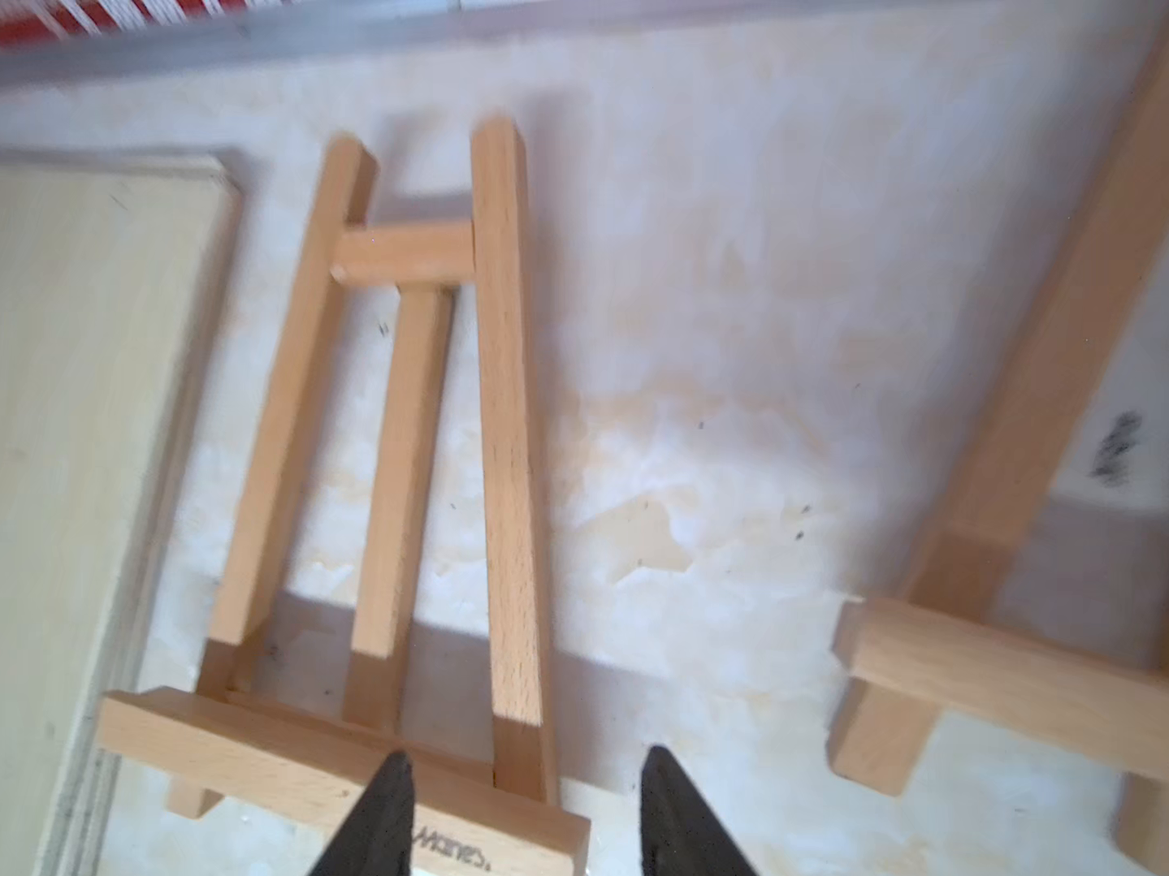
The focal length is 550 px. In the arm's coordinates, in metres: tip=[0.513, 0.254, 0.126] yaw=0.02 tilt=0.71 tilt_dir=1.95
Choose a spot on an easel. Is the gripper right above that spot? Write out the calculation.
Easel: at (406, 506)
Where the gripper would land: (607, 688)
Error right in the picture ≈ -0.077 m
Error up in the picture ≈ 0.064 m
Picture right, in the arm's axes = (cos(yaw), sin(yaw)) = (cos(0.02), sin(0.02)) = (1.000, 0.020)
Picture up, in the arm's axes = (-sin(yaw), cos(yaw)) = (-0.020, 1.000)
Move = error right × picture right + error up × picture up = -0.077 × (1.000, 0.020) + 0.064 × (-0.020, 1.000) = (-0.078, 0.062) m
Target = tip + move = (0.513, 0.254) + (-0.078, 0.062) = (0.435, 0.316) m
Distance to move = √((-0.078)² + 0.062²) = 0.100 m
Lined up (within 0.02 m)? 0.100 ≥ 0.02, so no
